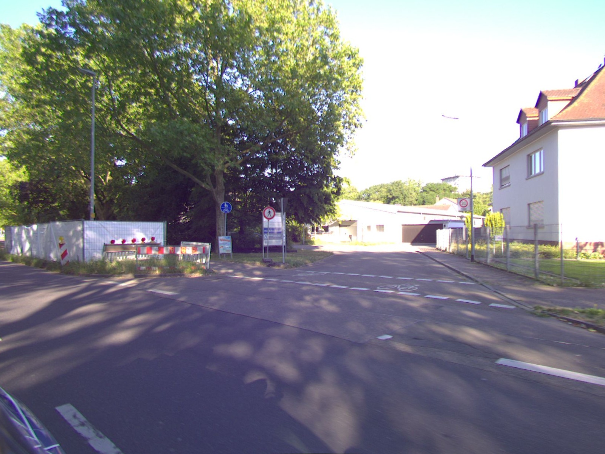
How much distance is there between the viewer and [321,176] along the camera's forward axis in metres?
27.8

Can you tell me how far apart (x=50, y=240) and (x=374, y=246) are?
2700 cm

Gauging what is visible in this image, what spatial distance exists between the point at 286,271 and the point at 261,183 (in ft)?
48.6

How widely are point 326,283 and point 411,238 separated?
32184 mm

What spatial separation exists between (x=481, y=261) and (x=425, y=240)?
24.2 metres

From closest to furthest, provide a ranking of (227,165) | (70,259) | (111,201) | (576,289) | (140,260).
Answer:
(576,289), (140,260), (70,259), (227,165), (111,201)

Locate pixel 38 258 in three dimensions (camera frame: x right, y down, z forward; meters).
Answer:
(-12.92, 1.51, 19.16)

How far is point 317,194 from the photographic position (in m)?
25.4

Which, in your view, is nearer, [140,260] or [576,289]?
[576,289]

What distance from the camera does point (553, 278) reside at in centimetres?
966

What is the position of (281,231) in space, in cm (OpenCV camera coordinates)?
(-90, 19, 1696)

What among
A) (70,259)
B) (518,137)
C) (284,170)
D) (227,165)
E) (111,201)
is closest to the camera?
(70,259)

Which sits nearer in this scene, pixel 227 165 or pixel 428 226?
pixel 227 165

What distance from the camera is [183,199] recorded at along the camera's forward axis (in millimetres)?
31806

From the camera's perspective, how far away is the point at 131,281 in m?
12.2

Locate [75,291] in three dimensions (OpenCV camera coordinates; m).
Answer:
(-5.83, 1.60, 10.00)

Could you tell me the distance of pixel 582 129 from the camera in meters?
19.1

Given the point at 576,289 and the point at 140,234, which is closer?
the point at 576,289

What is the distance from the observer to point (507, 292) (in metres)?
8.56

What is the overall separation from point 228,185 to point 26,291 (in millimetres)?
16764

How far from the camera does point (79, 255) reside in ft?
52.9

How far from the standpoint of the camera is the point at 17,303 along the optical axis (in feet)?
27.1

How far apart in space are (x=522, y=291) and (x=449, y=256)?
12.2m
